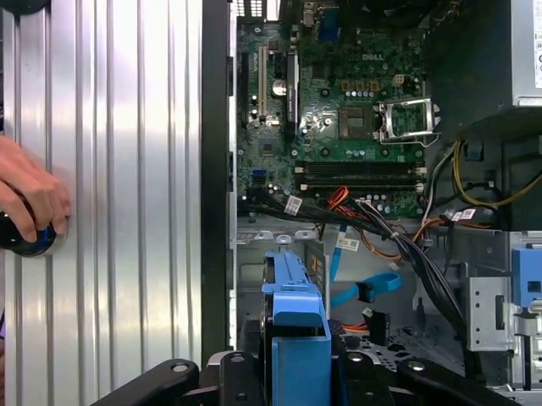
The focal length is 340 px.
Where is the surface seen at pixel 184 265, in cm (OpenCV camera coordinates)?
(-10.9, 7.5, 43.1)

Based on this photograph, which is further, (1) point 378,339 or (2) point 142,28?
(2) point 142,28

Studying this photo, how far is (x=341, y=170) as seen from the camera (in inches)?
16.18

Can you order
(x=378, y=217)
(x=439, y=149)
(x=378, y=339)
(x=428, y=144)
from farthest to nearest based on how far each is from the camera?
(x=439, y=149) → (x=428, y=144) → (x=378, y=217) → (x=378, y=339)

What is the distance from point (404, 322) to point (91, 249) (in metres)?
0.41

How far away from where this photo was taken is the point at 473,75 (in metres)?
0.33

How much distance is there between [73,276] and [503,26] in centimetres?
54.0

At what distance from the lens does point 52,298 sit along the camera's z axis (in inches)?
16.85

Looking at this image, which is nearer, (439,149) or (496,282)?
(496,282)

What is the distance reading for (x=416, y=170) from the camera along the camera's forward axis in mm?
406

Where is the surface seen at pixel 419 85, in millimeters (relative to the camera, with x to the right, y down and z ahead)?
(190, -152, 420)

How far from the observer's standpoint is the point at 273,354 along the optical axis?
4.39 inches

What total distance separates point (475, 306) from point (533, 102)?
0.589 feet

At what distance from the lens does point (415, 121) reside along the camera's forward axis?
16.57 inches

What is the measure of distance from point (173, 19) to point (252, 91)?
0.15 metres

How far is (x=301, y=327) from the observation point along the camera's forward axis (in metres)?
0.12

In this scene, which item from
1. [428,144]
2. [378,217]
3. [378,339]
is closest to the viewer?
[378,339]

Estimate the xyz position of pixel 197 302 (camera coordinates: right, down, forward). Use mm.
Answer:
(-92, 123, 432)

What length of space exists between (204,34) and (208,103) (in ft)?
0.18

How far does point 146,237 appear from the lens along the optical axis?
1.414 feet

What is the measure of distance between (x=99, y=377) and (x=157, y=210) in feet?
0.75

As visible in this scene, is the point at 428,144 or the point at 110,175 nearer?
the point at 428,144

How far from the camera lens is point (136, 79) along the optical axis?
43.3 centimetres
